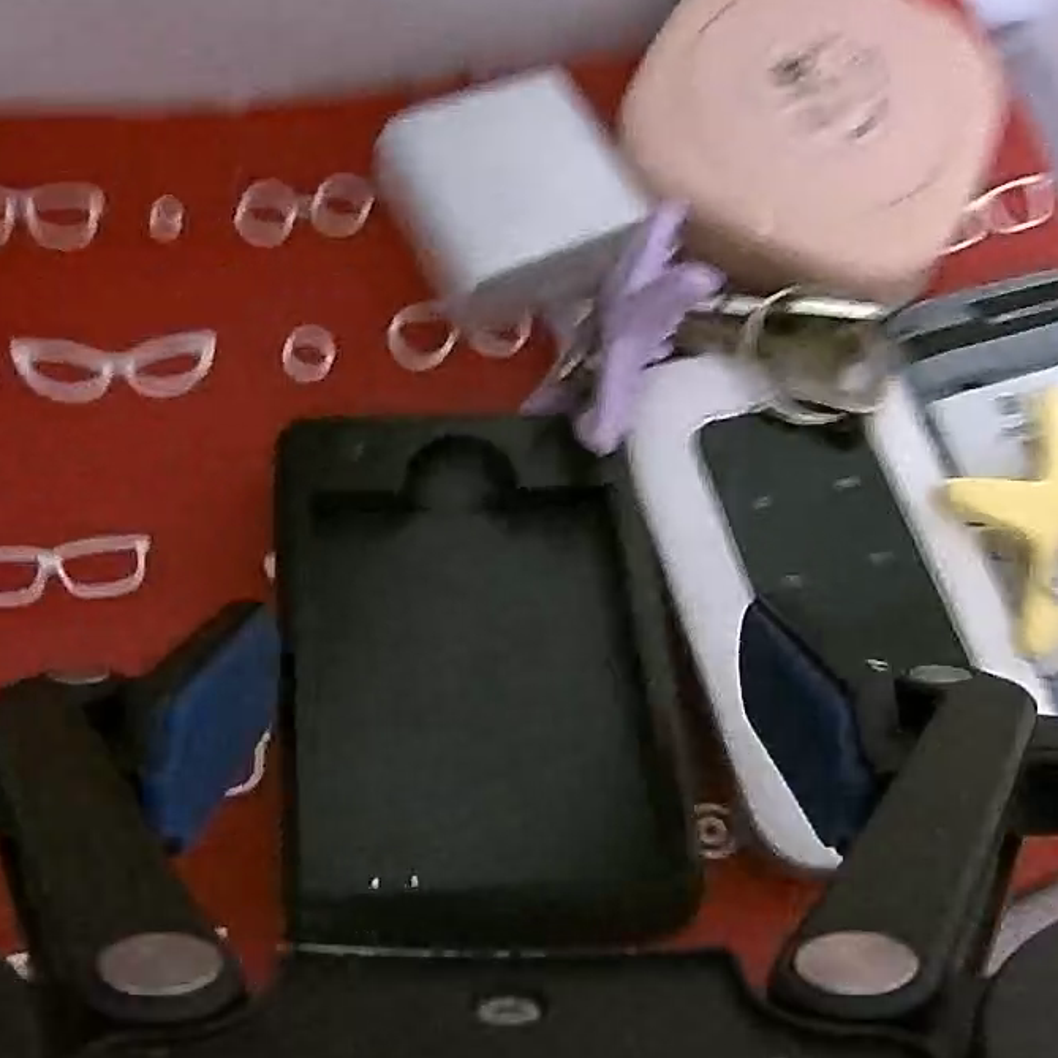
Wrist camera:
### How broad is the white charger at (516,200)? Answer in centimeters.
~4.6 centimeters.

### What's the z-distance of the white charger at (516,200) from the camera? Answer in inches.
~9.1 inches.

